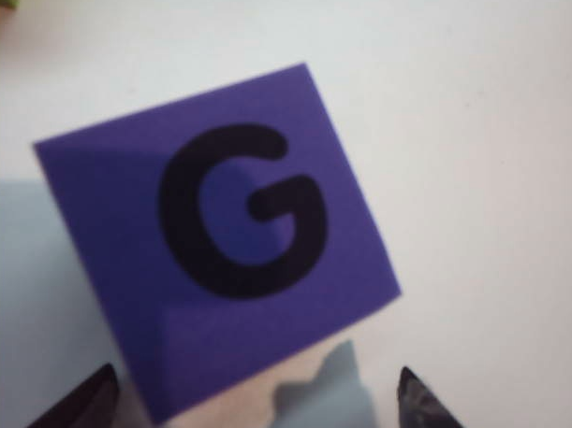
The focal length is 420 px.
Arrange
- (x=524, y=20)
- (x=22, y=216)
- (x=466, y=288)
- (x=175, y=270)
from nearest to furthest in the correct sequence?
(x=175, y=270), (x=22, y=216), (x=466, y=288), (x=524, y=20)

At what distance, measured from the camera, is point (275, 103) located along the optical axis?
0.261 ft

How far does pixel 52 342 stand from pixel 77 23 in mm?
88

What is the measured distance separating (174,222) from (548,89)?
0.513 ft

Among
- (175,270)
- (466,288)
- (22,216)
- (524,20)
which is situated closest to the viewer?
(175,270)

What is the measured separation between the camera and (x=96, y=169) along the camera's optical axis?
7.1cm

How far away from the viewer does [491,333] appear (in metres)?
0.140

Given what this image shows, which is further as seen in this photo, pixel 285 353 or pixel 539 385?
pixel 539 385

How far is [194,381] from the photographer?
0.070 m

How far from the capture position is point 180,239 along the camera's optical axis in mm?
72

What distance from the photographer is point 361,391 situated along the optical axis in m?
0.127

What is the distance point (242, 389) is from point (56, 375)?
0.048 m

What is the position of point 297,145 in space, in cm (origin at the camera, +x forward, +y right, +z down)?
(7.9, 0.2, -1.3)

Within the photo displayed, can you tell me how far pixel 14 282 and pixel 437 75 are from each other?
0.475 ft

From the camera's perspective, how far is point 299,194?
78mm

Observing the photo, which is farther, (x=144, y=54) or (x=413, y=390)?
(x=144, y=54)

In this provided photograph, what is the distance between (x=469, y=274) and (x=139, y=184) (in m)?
0.113

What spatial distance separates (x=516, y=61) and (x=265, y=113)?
12.7 cm

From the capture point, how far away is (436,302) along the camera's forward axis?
13.7 centimetres

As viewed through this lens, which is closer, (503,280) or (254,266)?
(254,266)

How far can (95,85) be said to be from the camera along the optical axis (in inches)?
4.78

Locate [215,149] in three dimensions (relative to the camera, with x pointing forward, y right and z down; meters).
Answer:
(0.076, -0.012, -0.011)

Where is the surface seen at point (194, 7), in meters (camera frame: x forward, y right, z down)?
(0.132, -0.028, -0.063)
